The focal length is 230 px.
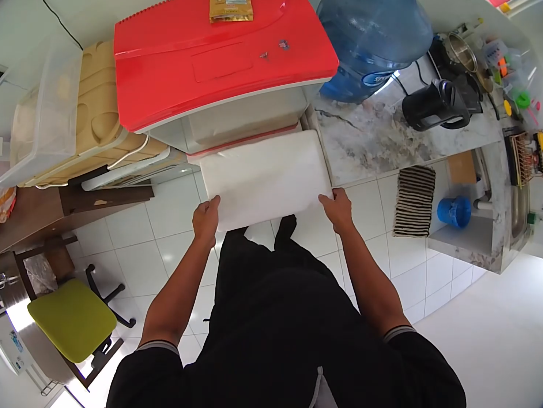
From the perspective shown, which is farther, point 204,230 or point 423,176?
point 423,176

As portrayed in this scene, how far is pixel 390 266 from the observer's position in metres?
1.471

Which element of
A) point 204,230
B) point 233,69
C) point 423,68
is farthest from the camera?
point 423,68

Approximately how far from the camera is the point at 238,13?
26.4 centimetres

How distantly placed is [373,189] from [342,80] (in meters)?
1.077

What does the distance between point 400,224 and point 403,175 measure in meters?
0.353

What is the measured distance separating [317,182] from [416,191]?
48.87 inches

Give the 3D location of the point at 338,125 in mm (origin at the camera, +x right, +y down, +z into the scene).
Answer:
(203, -235, 633)

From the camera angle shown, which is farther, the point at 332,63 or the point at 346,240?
the point at 346,240

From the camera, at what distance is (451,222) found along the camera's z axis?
4.152ft

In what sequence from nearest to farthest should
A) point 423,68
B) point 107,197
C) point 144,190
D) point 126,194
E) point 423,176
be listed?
point 423,68 → point 107,197 → point 126,194 → point 144,190 → point 423,176

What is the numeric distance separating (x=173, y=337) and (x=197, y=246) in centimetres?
22.3

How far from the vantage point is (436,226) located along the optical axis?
56.21 inches

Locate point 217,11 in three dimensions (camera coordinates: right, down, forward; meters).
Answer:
(-0.084, -0.308, 0.254)

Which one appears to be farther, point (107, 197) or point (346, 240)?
point (107, 197)

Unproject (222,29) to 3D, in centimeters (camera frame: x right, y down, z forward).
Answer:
(-7.6, -28.0, 27.5)

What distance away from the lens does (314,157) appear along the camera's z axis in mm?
655

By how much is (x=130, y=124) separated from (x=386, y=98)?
738 millimetres

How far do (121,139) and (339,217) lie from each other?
0.539 metres

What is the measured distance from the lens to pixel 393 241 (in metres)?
1.443

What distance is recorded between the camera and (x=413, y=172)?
1.434 metres

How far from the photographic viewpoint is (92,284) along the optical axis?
4.247 feet

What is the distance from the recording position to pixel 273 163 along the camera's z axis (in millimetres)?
650
